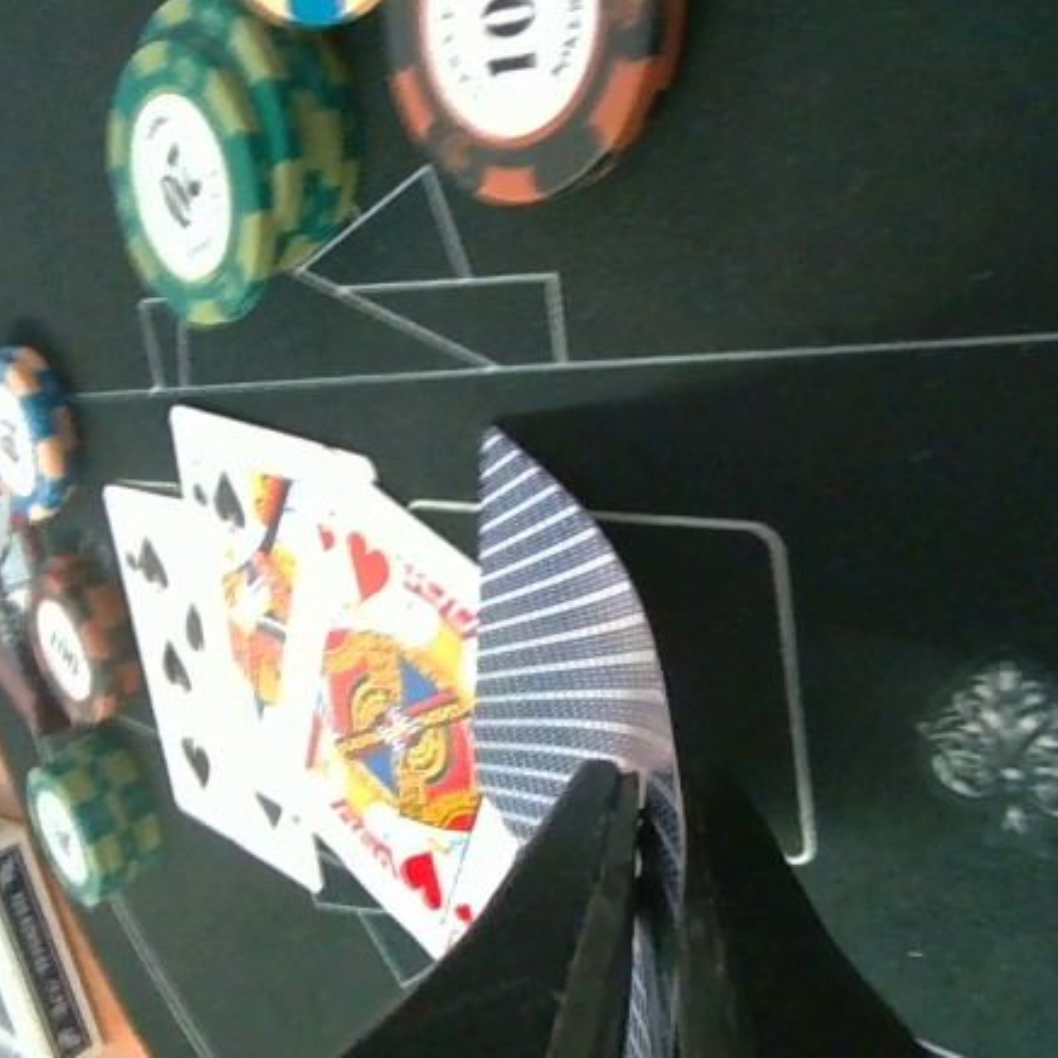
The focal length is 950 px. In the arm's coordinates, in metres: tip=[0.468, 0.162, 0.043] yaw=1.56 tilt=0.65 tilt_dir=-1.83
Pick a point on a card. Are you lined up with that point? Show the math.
Card: pixel (158, 536)
Spot straight below the gripper: (790, 705)
Gap right in the image: about -0.154 m
Gap up in the image: about -0.013 m (as if seen from straight overhead; perspective puts the point's pixel above the landing spot)
Image right, in the arm's axes = (cos(yaw), sin(yaw)) = (cos(1.56), sin(1.56)) = (0.011, 1.000)
Image up, in the arm's axes = (-sin(yaw), cos(yaw)) = (-1.000, 0.011)
Move = gap right * image right + gap up * image up = -0.154 * (0.011, 1.000) + (-0.013) * (-1.000, 0.011) = (0.011, -0.154) m
New position = tip + move = (0.468, 0.162) + (0.011, -0.154) = (0.479, 0.008) m
Length of the move = sqrt(0.011^2 + (-0.154)^2) = 0.154 m
Lined up (within 0.02 m)? 0.154 >= 0.02, so no
